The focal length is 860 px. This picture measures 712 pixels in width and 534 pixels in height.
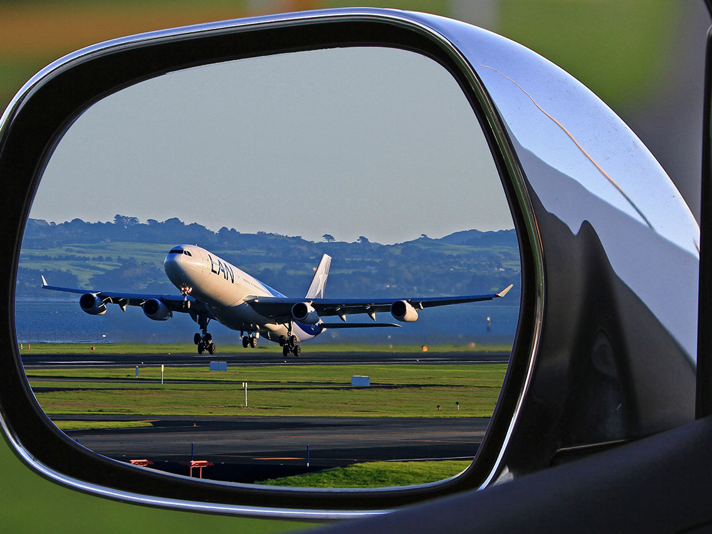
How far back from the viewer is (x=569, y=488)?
81cm

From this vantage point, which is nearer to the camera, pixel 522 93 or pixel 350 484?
pixel 522 93

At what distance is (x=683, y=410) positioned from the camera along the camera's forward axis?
0.92 metres

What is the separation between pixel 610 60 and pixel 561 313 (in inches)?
509

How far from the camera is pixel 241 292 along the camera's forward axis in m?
25.1

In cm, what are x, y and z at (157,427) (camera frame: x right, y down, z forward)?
(-501, 407, 2196)

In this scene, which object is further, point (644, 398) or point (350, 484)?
point (350, 484)

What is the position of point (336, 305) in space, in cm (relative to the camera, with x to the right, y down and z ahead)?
(-60, 120, 2659)

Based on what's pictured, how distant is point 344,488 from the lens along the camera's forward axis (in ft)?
4.92

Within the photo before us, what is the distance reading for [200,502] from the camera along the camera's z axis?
1.46m

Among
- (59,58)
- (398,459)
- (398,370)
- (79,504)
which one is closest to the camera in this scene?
(59,58)

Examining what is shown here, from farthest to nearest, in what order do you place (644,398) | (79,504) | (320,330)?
(320,330)
(79,504)
(644,398)

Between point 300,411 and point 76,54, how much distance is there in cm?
2623

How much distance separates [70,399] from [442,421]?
1637cm

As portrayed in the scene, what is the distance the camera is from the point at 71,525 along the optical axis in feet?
41.0

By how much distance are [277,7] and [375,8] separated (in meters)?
20.1

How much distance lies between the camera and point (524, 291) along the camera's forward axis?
3.72 ft

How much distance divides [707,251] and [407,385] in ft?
65.1

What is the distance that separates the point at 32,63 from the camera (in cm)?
2864

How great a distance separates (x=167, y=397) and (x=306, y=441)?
34.1 ft

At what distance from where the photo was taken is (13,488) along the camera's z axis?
549 inches

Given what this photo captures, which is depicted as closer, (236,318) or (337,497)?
(337,497)

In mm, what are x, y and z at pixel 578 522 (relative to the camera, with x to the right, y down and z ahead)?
(206, 236, 780)
